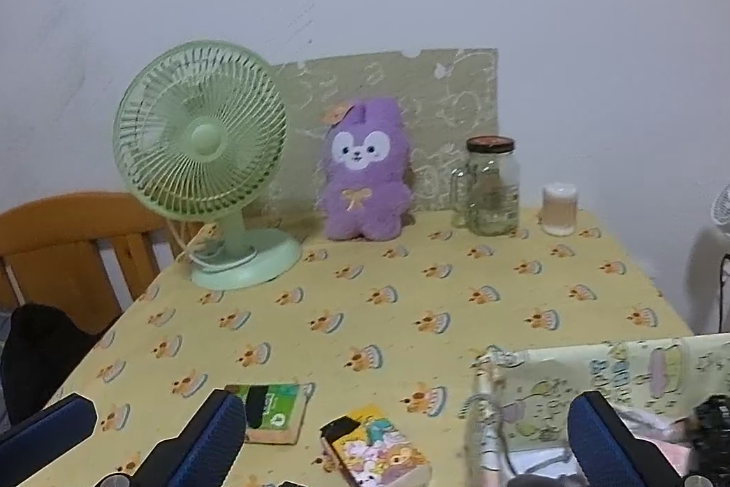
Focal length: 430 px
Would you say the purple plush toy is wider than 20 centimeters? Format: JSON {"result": false}
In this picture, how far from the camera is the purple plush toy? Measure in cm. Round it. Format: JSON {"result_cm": 63}
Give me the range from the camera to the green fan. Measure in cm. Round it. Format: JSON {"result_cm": 41}
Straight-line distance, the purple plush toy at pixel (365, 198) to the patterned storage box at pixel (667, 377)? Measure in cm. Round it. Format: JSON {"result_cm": 49}
